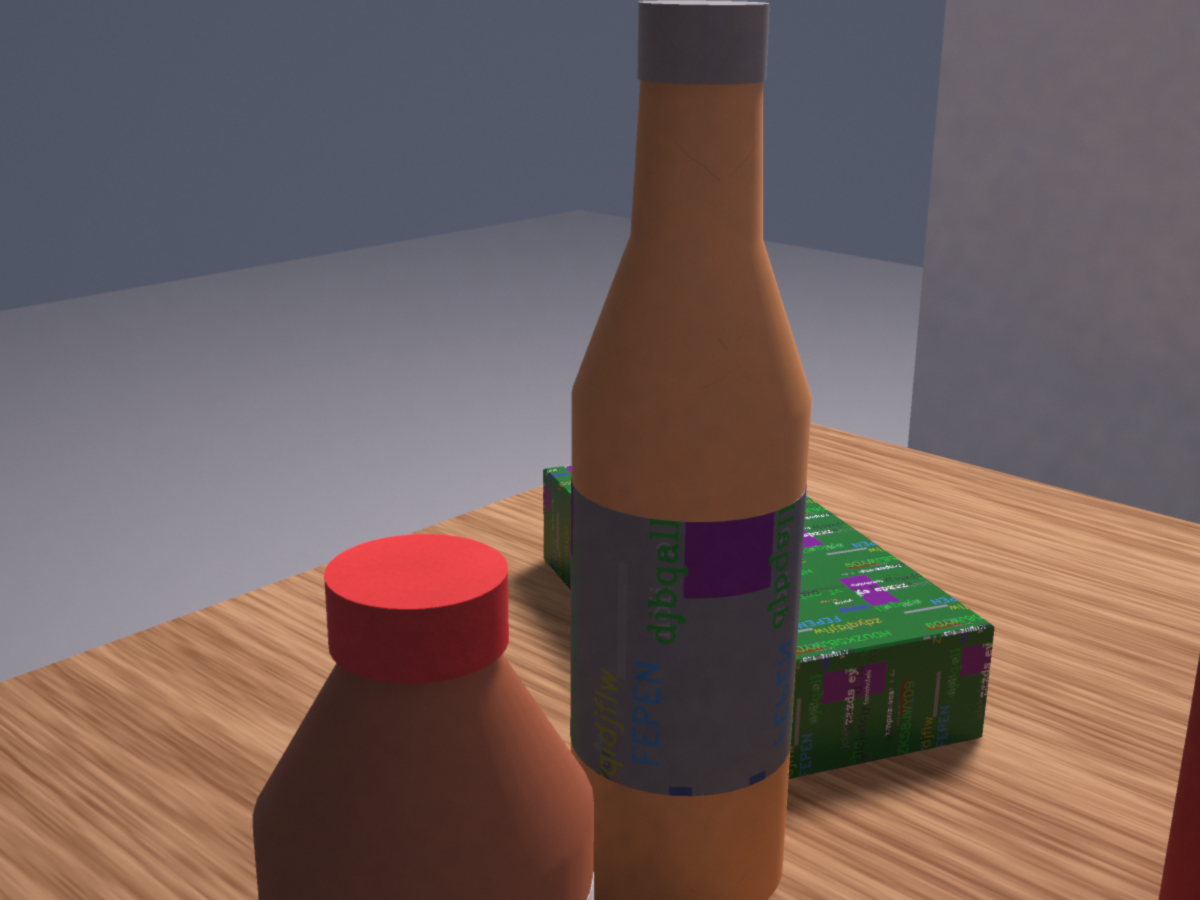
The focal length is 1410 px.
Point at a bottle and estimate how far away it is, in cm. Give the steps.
Location: (690, 490)
Edges: (571, 450), (808, 451)
Span in the image = √((808 - 571)² + (451 - 450)²) = 237 px
Actual span ≈ 5.8 cm
Distance from the camera = focal length × actual span / span in the image = 1410 × 5.8 / 237 = 34.5 cm
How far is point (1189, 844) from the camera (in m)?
0.338
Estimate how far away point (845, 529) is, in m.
0.521
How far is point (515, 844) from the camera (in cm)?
22.5
